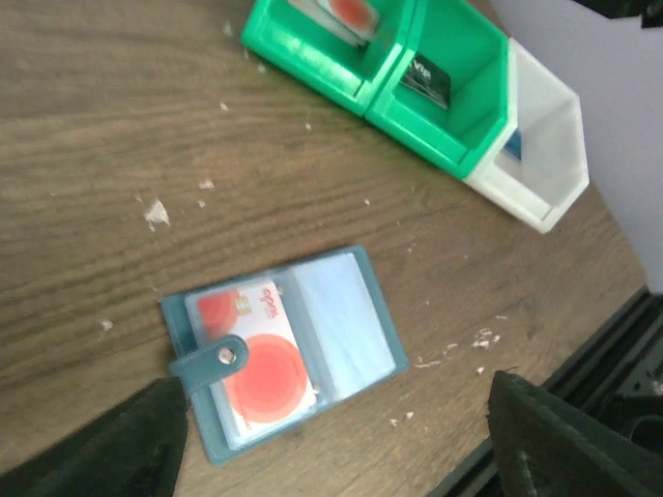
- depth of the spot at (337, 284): 302 mm
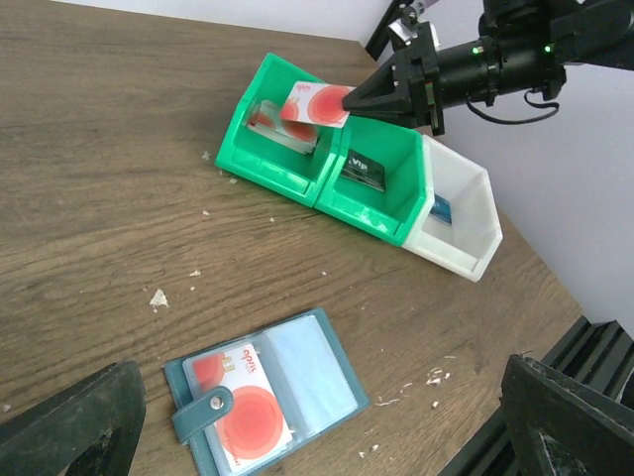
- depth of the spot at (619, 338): 639 mm
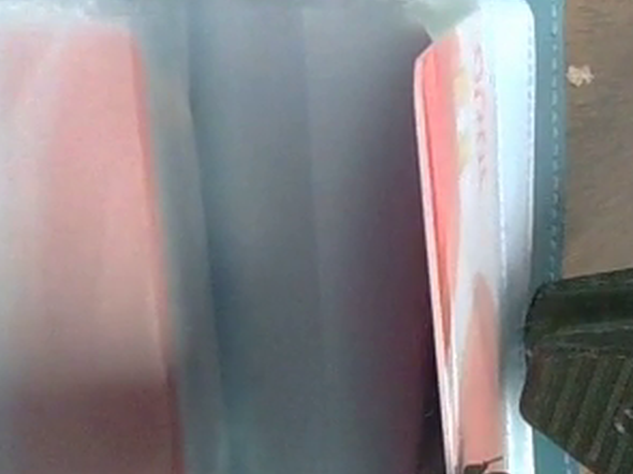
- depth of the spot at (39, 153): 93 mm
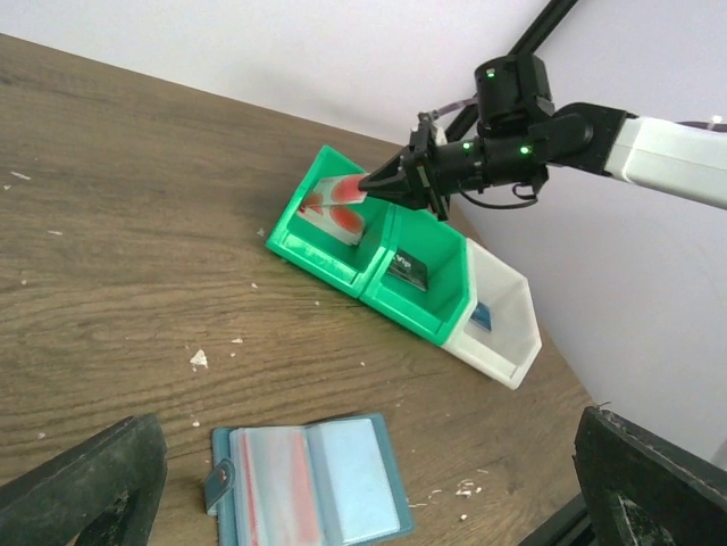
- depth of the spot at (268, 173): 621 mm
